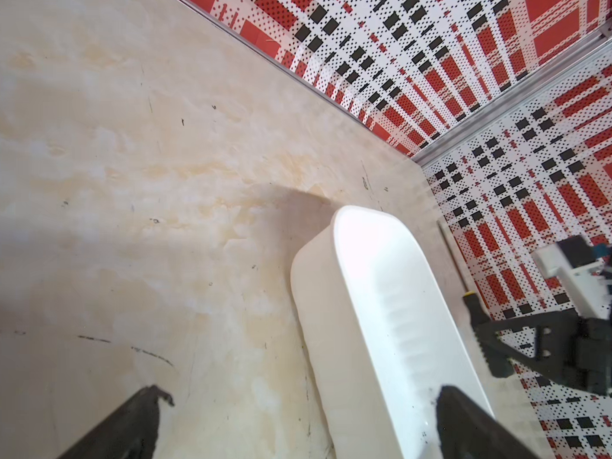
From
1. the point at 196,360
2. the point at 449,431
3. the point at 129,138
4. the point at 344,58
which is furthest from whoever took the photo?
the point at 344,58

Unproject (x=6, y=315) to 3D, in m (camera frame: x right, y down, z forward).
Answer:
(-0.125, 0.033, 0.116)

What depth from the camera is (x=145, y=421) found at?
0.278 ft

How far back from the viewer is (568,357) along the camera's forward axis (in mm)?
296

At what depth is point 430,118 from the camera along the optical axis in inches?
28.02

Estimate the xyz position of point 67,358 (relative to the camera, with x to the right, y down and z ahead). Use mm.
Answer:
(-106, 54, 123)

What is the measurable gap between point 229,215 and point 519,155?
742mm

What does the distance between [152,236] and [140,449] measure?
119 millimetres

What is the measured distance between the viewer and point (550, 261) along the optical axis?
33.6 cm

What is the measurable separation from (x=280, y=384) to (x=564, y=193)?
2.422ft

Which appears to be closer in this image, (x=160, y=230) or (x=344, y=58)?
(x=160, y=230)

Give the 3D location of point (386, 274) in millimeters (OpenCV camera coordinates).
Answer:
(90, 48, 331)

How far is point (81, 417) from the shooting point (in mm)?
118

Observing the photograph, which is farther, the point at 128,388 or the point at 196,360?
the point at 196,360

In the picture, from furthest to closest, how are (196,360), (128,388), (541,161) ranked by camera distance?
(541,161) > (196,360) > (128,388)

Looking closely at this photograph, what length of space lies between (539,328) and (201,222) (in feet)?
1.189

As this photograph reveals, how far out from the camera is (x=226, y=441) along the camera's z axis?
0.508 ft

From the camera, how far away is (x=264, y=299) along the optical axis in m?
0.217

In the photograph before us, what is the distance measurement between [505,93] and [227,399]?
32.84 inches

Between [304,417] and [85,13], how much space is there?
1.039 ft

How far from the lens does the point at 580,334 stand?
0.293m

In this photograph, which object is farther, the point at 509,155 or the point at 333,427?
the point at 509,155

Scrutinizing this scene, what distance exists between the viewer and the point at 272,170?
29.9 cm
